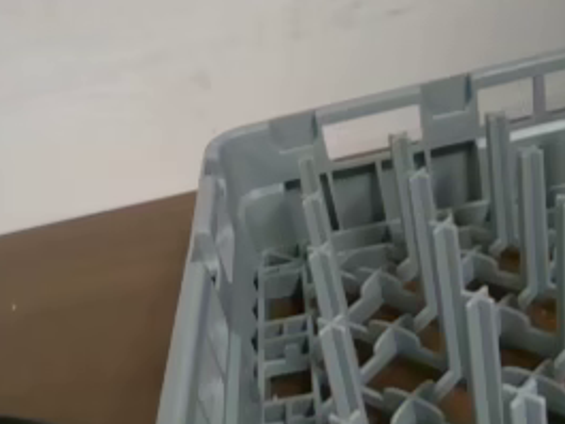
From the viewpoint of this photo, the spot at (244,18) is 58cm away.
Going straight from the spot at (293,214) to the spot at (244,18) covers 20cm.
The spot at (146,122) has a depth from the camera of 61cm.
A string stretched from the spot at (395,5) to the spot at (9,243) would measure 40cm.
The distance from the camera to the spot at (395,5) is 58cm.
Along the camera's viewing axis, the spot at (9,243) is 63cm out.
